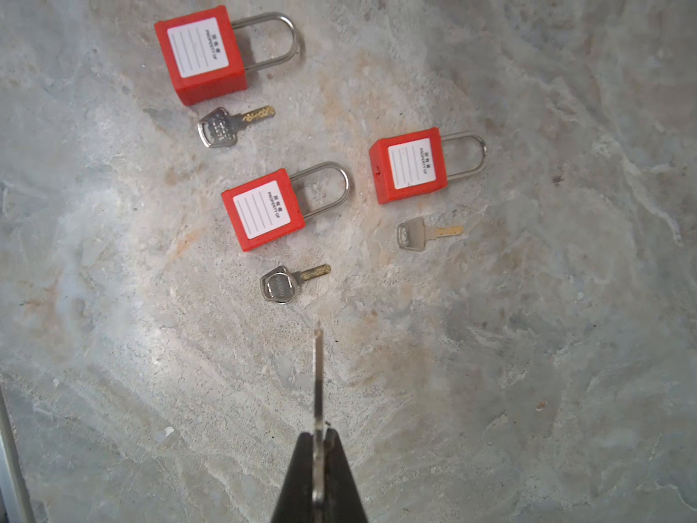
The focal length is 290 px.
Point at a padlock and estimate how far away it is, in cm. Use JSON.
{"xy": [199, 44], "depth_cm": 18.1}
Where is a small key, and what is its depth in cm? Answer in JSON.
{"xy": [219, 126], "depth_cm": 20.3}
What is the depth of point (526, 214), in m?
0.24
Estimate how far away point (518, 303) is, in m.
0.24
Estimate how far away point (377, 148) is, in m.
0.20
